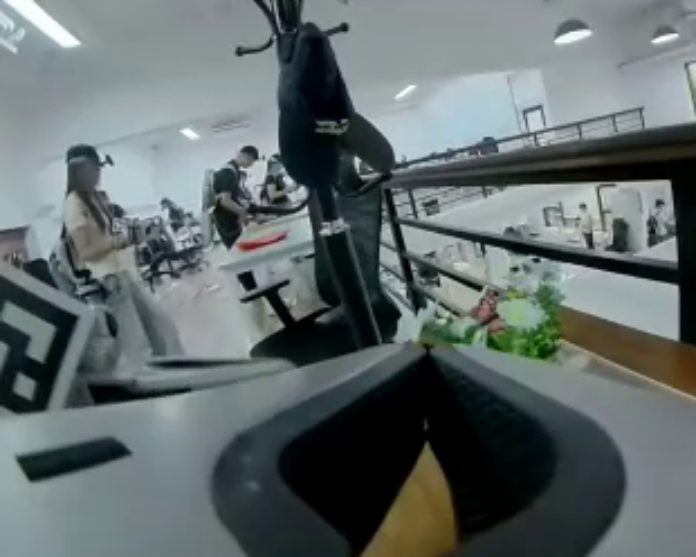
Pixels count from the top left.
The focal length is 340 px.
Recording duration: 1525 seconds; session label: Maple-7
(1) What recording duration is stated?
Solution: 1525 seconds
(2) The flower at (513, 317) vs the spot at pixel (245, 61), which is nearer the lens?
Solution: the flower at (513, 317)
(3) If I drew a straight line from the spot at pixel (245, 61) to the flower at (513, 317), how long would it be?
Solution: 4.42 m
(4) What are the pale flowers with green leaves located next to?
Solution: The flowers are next to the dark railing.
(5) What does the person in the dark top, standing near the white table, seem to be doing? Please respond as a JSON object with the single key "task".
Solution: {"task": "working with something at the table"}
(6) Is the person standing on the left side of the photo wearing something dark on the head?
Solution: Yes, the person on the left is wearing dark headwear.
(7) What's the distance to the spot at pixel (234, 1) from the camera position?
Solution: 3.04 m
